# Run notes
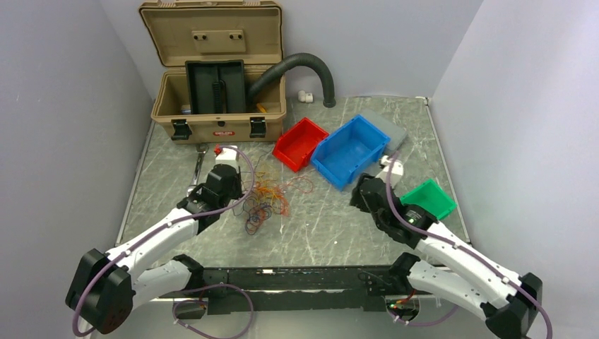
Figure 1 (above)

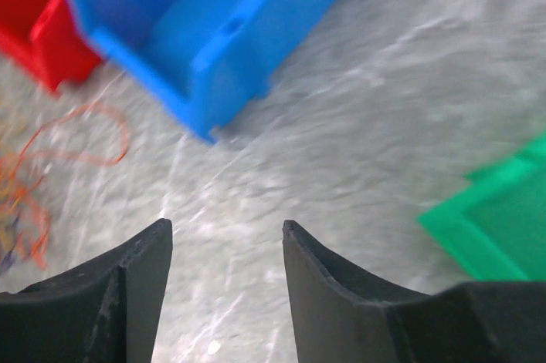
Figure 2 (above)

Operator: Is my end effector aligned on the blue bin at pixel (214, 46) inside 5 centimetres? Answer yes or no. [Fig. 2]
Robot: Yes
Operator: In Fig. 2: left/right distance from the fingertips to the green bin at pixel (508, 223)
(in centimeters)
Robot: 20.2 centimetres to the right to line up with the green bin at pixel (508, 223).
